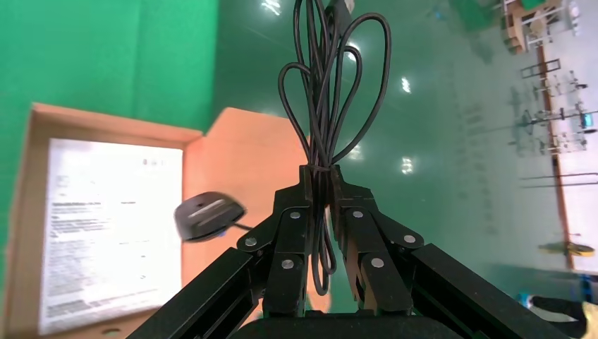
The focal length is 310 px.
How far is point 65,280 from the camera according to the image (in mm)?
329

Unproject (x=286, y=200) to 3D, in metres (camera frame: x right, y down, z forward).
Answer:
(-0.006, 0.011, 0.126)

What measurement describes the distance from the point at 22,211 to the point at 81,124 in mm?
107

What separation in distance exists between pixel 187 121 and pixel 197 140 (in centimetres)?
3.6

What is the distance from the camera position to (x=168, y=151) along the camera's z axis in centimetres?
41.9

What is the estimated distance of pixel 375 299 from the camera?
0.075 m

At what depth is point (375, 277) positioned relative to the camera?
0.269 feet

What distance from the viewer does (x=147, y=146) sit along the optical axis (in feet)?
1.316

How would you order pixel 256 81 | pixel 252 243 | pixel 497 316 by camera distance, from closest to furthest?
pixel 497 316, pixel 252 243, pixel 256 81

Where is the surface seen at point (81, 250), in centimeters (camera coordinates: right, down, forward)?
(-24.6, 8.7, 34.2)

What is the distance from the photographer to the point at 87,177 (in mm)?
353

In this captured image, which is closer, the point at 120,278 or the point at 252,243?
the point at 252,243

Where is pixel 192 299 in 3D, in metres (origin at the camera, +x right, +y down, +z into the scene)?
(-0.027, 0.032, 0.078)

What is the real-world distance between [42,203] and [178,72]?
23.3 centimetres

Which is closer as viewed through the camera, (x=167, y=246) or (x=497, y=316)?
(x=497, y=316)

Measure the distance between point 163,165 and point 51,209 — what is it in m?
0.129

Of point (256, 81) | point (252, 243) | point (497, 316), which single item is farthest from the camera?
point (256, 81)

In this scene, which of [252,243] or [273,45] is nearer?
[252,243]

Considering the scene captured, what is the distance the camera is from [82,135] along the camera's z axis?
13.96 inches

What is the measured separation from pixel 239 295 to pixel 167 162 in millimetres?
368

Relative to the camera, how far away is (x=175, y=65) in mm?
440

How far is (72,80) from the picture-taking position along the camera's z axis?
13.93 inches

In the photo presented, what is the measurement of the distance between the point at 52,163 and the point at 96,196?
0.055m
